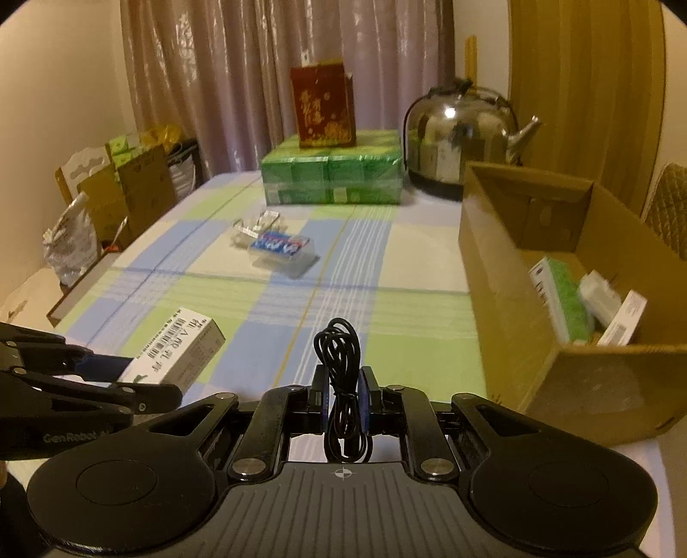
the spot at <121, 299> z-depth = 40.9 centimetres
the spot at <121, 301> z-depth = 40.5 centimetres
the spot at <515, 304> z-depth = 19.9 centimetres
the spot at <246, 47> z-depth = 113.2 centimetres
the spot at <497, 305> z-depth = 24.5 centimetres
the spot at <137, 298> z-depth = 40.6 centimetres
